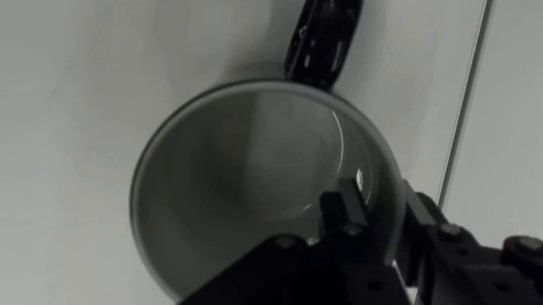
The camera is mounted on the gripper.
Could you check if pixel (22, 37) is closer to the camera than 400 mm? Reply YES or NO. YES
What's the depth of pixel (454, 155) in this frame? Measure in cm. 23.7 cm
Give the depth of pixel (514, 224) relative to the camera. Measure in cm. 24.6 cm
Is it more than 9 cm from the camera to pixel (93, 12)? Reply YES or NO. YES
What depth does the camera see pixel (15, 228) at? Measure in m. 0.252 m
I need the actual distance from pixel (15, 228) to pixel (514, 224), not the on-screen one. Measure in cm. 27.0 cm
